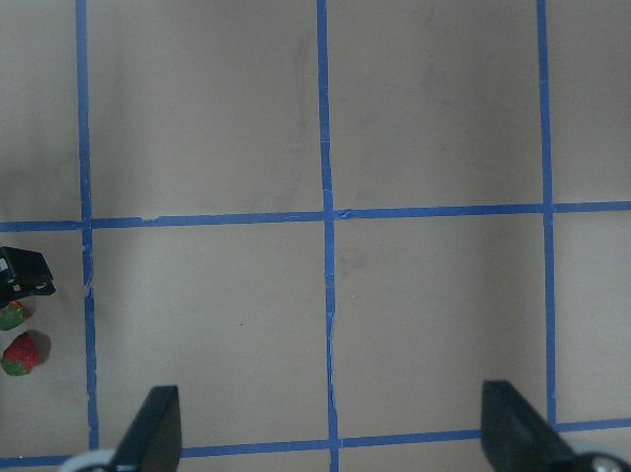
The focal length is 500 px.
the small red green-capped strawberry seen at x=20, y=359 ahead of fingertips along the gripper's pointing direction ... 0.30 m
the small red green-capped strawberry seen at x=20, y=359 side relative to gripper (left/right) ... left
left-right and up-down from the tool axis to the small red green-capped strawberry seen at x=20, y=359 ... 0.27 m left; 0.11 m down
